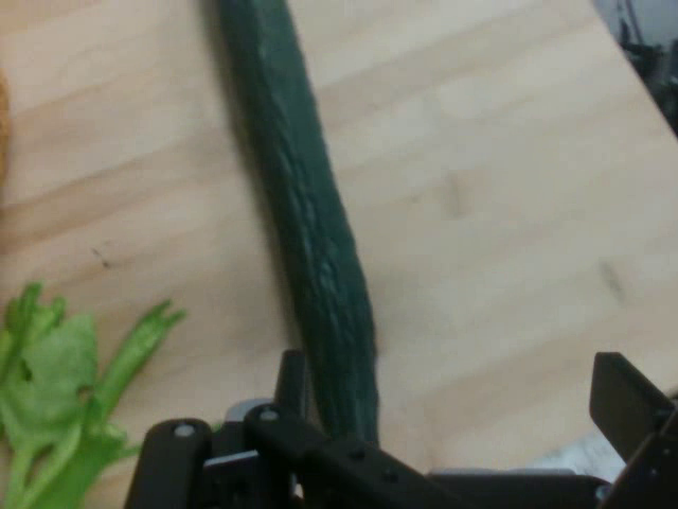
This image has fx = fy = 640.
The distance between the camera and the spot at pixel x=343, y=174 comes out to 335 millimeters.
The distance between the camera and the spot at pixel x=557, y=385 comes out to 310 millimeters.
The distance between the camera and the spot at pixel x=596, y=148 comes out to 343 millimeters.
The distance between the camera and the spot at pixel x=142, y=90 comes out to 346 millimeters.
The distance between the camera and the spot at pixel x=585, y=403 comes out to 308 millimeters.
The distance between the camera and the spot at pixel x=470, y=273 comes out to 324 millimeters.
The z-distance from the camera to the spot at pixel x=226, y=187 is 333 millimeters.
